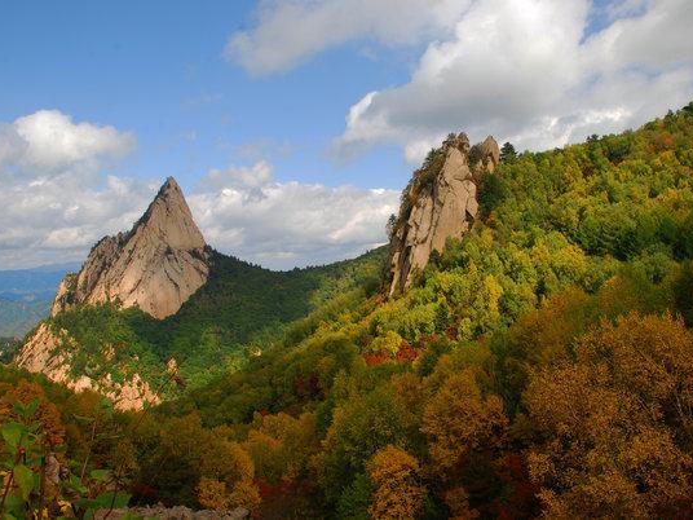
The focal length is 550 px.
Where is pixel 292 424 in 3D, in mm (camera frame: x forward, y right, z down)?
(66873, -6444, 19878)

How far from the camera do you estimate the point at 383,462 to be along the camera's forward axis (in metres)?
36.6

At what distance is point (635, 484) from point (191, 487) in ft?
123

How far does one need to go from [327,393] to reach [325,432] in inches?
658

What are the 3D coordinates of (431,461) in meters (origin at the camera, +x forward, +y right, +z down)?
(38.70, 5.95, 14.12)

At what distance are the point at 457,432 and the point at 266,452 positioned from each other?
99.9 feet

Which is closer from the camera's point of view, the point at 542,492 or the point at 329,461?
the point at 542,492

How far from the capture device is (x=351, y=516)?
3828 cm

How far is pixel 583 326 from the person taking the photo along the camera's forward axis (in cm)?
3935

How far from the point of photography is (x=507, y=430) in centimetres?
3704

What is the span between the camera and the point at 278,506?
5331cm

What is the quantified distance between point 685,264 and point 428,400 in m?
23.7

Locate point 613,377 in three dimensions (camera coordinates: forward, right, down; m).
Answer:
(27.80, 13.58, 5.96)

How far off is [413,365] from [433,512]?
2976cm

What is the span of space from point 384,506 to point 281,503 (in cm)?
2152

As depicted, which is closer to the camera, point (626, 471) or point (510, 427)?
point (626, 471)

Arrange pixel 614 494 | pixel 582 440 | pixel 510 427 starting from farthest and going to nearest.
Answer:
1. pixel 510 427
2. pixel 582 440
3. pixel 614 494

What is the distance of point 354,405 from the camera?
4674 centimetres

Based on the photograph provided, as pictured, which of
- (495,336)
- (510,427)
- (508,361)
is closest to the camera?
(510,427)

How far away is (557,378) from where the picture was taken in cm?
2799

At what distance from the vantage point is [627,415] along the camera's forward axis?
81.3 ft

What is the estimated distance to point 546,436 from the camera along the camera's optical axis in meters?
29.7

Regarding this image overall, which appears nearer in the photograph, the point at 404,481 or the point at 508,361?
the point at 404,481
